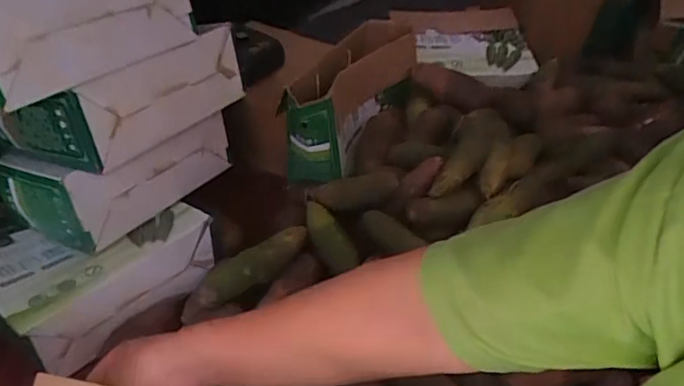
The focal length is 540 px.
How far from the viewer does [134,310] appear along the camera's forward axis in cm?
86.2

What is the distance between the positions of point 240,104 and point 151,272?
0.36m

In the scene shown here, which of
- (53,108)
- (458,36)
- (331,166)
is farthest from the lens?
(458,36)

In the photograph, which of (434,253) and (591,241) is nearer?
(591,241)

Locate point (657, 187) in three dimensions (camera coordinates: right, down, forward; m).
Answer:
(0.140, -0.002, 0.251)

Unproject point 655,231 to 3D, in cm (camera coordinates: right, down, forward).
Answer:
(13.6, 1.7, 24.4)

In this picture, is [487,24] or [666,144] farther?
[487,24]

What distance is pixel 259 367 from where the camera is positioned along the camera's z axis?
0.38 metres

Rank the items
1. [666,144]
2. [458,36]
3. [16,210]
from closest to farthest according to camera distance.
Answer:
[666,144] < [16,210] < [458,36]

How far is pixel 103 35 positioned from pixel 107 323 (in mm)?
456

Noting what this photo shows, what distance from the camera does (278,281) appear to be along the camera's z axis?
86.4 centimetres

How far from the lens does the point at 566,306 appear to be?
27.7cm

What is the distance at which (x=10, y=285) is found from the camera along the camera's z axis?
2.580 feet

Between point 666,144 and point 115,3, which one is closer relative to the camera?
point 666,144

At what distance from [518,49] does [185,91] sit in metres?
1.00

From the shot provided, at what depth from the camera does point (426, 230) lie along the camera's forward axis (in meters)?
0.98

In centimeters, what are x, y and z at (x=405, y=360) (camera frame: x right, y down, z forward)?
(4.2, 11.1, 35.5)

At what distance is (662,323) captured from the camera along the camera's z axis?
24.2 cm

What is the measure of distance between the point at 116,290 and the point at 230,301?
0.623 ft

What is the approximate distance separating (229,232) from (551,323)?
0.82m

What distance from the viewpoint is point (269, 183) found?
4.088ft

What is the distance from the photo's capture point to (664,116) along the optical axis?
1504mm

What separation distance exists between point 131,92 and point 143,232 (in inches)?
9.76
